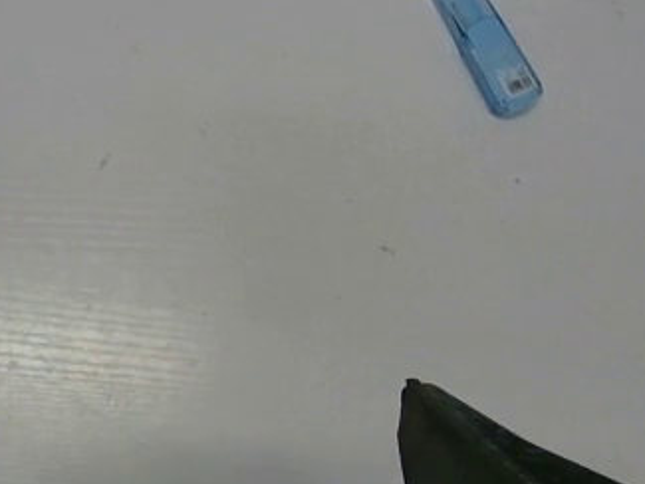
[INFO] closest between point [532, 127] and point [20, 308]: point [20, 308]
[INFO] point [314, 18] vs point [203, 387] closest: point [203, 387]
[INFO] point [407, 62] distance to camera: 41.2cm
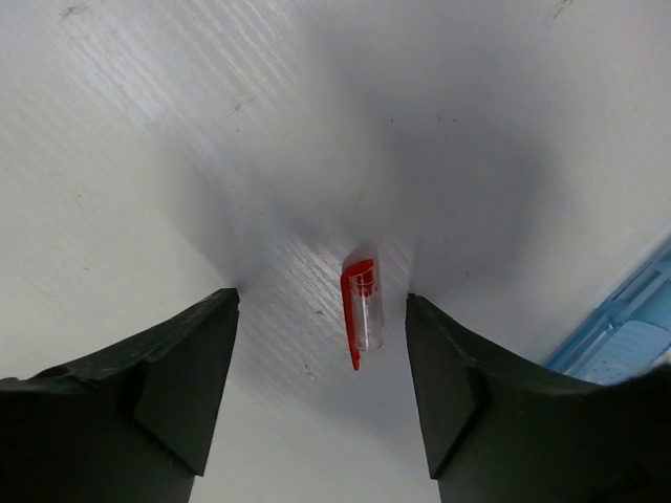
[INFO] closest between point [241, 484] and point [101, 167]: point [101, 167]
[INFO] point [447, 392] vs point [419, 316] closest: point [447, 392]
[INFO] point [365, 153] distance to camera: 12.4cm
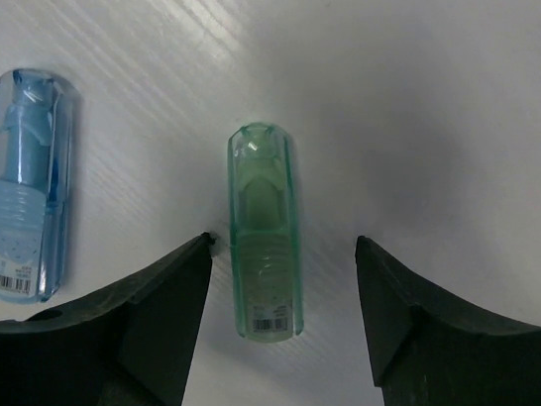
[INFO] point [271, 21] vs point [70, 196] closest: point [271, 21]
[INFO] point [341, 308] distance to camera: 16.1cm
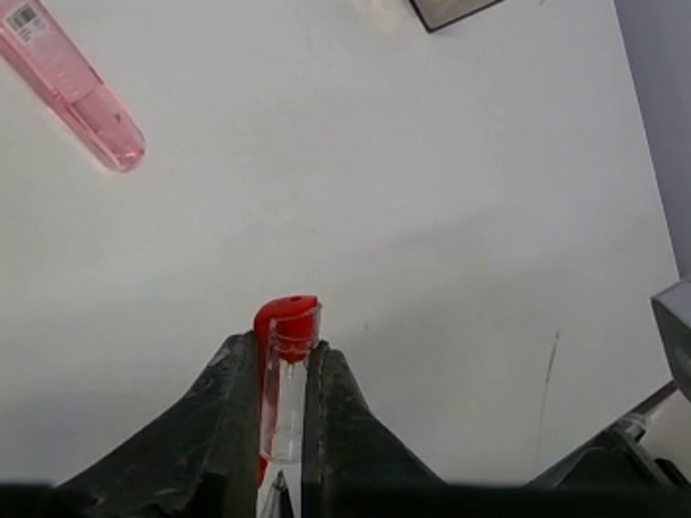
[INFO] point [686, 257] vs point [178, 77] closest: point [178, 77]
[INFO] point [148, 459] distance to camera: 8.6cm
